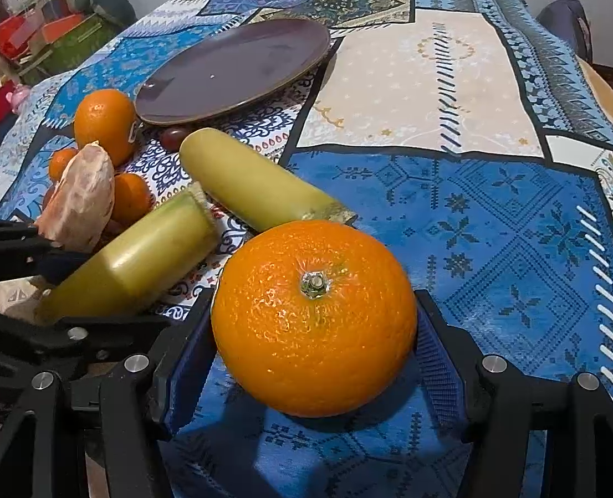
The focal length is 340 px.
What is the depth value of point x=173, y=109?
0.268 metres

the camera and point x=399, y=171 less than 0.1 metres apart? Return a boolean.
False

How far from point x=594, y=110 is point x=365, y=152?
0.207 metres

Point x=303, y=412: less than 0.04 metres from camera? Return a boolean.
False

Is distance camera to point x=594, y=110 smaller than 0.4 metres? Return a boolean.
True

